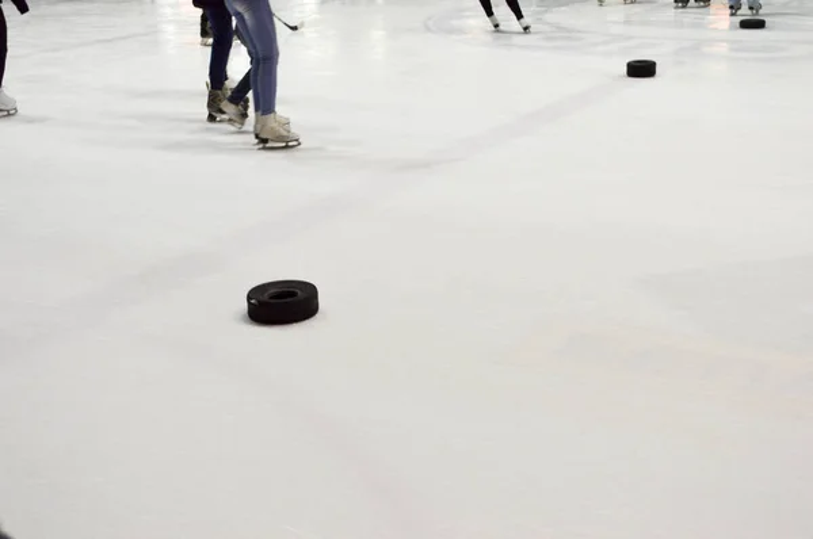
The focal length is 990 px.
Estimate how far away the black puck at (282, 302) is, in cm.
233.6
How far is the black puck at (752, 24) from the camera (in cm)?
742.2
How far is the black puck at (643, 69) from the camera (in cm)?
555.1
